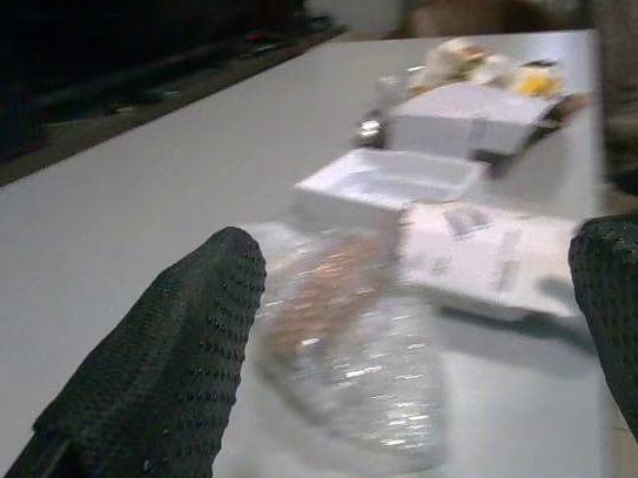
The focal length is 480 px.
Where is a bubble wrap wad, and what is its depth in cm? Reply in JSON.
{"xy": [347, 350], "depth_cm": 26.2}
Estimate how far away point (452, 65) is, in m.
0.66
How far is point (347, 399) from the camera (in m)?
0.25
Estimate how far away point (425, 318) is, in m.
0.30
